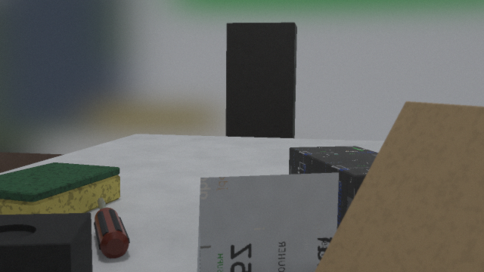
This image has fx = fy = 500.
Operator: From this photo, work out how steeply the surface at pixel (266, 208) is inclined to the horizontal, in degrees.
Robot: 90 deg
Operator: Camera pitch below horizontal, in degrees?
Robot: 7 deg
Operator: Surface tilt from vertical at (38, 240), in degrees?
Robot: 89 deg
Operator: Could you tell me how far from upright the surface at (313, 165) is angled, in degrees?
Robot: 0 deg
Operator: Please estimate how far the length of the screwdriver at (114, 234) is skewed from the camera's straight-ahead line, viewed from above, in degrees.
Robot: 20 deg
